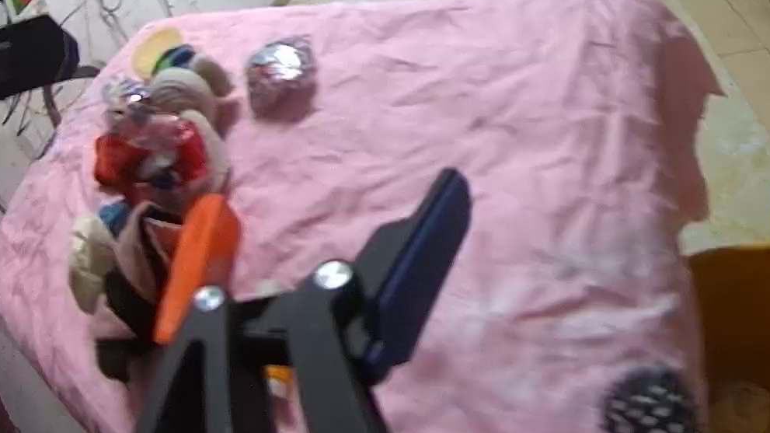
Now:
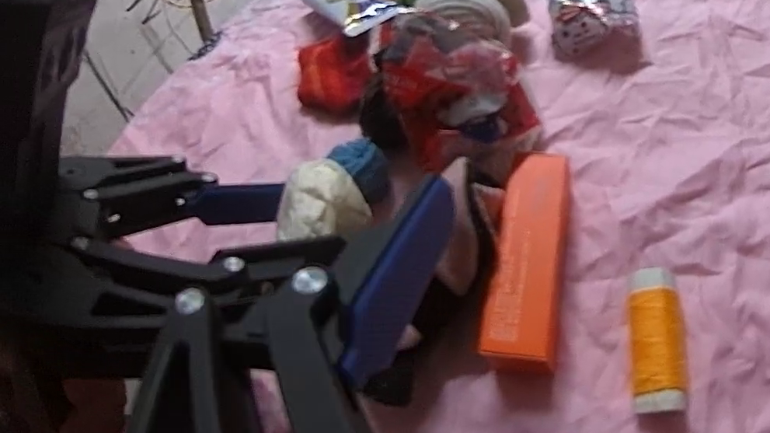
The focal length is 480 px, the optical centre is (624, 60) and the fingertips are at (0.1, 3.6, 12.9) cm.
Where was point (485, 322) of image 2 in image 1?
[158, 319]
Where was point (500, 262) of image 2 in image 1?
[170, 277]
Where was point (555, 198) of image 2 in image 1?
[207, 229]
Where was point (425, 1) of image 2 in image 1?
[152, 85]
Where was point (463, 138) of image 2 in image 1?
[152, 188]
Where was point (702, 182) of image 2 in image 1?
[323, 208]
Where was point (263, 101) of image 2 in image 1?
[77, 185]
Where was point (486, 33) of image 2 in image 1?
[186, 105]
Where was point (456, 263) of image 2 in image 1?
[140, 278]
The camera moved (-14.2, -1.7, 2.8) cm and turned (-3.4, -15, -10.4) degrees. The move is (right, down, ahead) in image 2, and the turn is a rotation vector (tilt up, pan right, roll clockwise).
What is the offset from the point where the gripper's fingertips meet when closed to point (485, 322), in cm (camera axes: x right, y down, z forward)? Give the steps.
In image 1: (158, 319)
Lens distortion: too large to triangulate
Depth ≈ 13.9 cm
Right of the camera ≈ -4.7 cm
Down from the camera ≈ 8.8 cm
From the fingertips = (right, down, depth) - fingertips = (-4.7, 8.8, 13.9) - (0.1, 3.6, 12.9) = (-4.8, 5.2, 1.0) cm
Between the fingers? no
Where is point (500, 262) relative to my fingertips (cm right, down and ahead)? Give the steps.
In image 1: (170, 277)
Lens distortion: too large to triangulate
Depth ≈ 15.9 cm
Right of the camera ≈ -4.5 cm
Down from the camera ≈ 7.4 cm
From the fingertips = (right, down, depth) - fingertips = (-4.5, 7.4, 15.9) - (0.1, 3.6, 12.9) = (-4.6, 3.8, 3.0) cm
Between the fingers? no
